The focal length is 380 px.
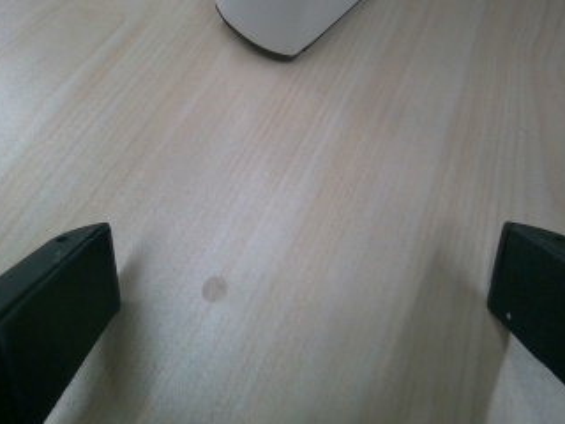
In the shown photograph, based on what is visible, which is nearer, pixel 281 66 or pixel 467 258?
pixel 467 258

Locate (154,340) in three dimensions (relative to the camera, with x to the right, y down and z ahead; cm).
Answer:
(-3.1, 3.1, 9.0)

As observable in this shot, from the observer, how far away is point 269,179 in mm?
112

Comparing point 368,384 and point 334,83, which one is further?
point 334,83

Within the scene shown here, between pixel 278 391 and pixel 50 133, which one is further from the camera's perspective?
pixel 50 133

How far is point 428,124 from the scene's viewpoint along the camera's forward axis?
0.124 meters

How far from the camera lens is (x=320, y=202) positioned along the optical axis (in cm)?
11.0

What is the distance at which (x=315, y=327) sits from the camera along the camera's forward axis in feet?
0.307

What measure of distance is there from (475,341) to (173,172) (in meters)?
0.091

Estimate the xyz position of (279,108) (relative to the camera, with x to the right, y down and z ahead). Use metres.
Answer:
(-0.001, -0.034, 0.125)

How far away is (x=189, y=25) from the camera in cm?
14.1

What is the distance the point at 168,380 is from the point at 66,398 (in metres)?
0.023

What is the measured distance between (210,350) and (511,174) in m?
0.100

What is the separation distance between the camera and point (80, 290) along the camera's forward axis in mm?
70

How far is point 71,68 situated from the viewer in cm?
12.9

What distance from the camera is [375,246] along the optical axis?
104 millimetres

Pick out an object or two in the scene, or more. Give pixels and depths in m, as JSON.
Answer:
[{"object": "book", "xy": [285, 22], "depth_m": 0.127}]

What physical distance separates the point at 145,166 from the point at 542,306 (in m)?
0.102
